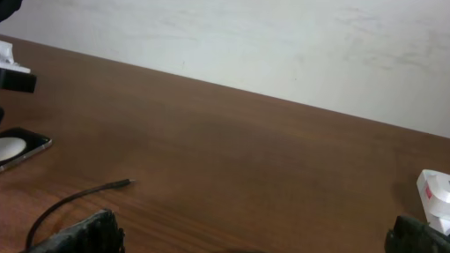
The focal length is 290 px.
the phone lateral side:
Left.
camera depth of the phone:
391 millimetres.
